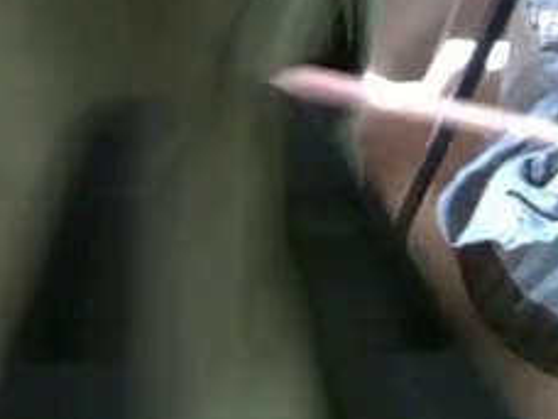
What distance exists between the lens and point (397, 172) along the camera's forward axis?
4.542ft

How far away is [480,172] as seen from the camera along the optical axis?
35.69 inches

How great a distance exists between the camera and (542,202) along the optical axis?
90.7cm

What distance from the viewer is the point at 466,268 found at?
1.258m

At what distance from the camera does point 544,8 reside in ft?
3.414
